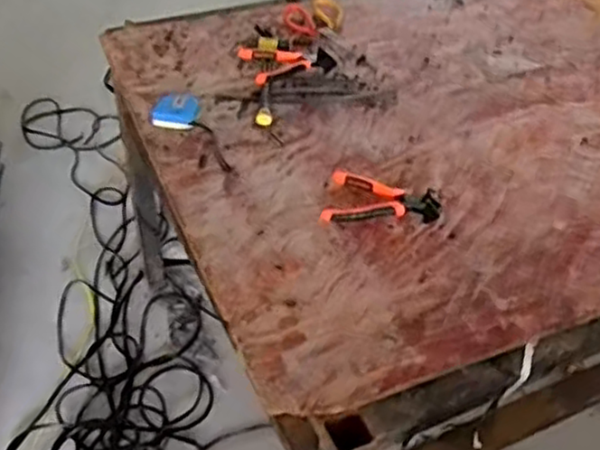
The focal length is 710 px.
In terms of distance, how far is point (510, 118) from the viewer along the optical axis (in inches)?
47.98

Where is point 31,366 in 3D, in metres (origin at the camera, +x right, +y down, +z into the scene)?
(-0.635, 0.334, 1.697)

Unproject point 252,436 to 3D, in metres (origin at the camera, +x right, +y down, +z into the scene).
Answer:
(-0.105, 0.469, 1.575)

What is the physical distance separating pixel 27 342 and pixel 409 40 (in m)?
1.15

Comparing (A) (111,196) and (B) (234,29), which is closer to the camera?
(B) (234,29)

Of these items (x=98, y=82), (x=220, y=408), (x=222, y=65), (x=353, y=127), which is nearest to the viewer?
(x=353, y=127)

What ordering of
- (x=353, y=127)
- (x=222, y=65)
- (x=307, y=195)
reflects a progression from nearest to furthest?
(x=307, y=195) < (x=353, y=127) < (x=222, y=65)

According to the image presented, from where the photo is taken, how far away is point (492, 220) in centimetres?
102.6

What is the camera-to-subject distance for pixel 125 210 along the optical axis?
2.04 m

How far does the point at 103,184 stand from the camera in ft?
7.02

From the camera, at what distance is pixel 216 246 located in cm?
98.1

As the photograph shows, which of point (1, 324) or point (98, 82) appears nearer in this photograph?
point (1, 324)

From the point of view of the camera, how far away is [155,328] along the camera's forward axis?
5.847 feet

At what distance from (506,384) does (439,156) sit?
41.2cm

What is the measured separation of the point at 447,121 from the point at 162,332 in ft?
3.06

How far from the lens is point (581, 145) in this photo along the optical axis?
3.831ft

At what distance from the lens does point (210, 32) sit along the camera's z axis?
140.3cm

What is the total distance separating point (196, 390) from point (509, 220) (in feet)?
3.05

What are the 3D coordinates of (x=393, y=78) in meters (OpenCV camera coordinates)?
(0.171, -0.268, 1.291)

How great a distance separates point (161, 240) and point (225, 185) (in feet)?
2.65

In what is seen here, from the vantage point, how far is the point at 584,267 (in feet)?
3.17

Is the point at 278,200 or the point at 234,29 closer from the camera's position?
the point at 278,200

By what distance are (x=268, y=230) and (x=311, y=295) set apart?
132 millimetres
